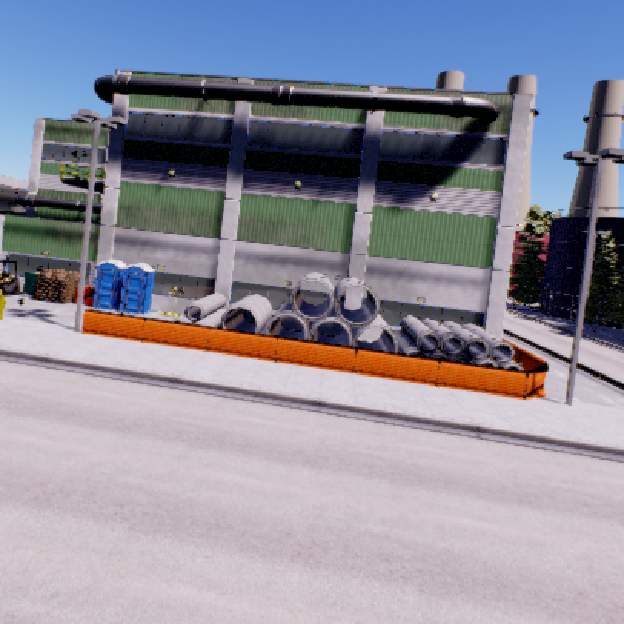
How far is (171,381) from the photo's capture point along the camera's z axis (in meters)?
17.2

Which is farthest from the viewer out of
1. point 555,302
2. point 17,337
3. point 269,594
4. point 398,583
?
point 555,302

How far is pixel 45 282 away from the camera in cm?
2910

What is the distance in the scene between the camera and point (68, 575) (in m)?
7.57

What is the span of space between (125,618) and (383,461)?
799cm

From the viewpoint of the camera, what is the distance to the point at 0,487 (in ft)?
30.8

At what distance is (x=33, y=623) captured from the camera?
662cm

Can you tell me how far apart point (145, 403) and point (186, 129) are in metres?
20.4

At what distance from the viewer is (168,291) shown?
30681mm

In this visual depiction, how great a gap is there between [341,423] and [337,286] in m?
12.5

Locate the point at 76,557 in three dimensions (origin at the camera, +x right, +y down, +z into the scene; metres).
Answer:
(-3.82, 3.89, 7.98)

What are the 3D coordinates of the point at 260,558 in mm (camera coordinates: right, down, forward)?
(-945, 4120, 8874)

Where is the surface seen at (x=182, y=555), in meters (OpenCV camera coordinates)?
(-2.22, 4.01, 8.54)

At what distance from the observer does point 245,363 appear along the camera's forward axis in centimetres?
2048

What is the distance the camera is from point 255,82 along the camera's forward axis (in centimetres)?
2868

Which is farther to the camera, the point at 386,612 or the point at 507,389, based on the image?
the point at 507,389

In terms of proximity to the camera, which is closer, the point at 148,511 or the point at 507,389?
the point at 148,511

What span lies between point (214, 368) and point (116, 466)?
324 inches

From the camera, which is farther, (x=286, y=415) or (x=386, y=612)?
(x=286, y=415)

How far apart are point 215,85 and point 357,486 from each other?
23.9 metres

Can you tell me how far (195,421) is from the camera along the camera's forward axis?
46.8 feet

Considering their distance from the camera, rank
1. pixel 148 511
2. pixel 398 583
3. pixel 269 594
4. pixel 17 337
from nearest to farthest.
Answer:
pixel 269 594 → pixel 398 583 → pixel 148 511 → pixel 17 337

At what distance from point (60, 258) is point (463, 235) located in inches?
997
